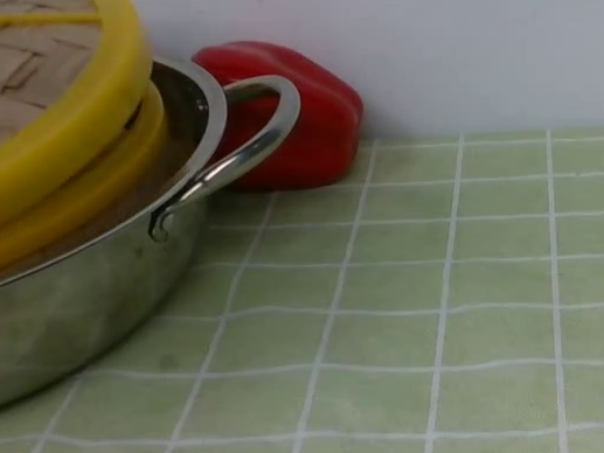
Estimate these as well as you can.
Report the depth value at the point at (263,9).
Estimated at 22.7 in.

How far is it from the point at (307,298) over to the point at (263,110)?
Roughly 3.5 in.

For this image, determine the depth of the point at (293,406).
It's 16.1 in away.

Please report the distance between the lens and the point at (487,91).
Roughly 22.8 in.

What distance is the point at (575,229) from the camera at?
19.2 in, roughly.

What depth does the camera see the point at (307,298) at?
Its depth is about 18.6 in.

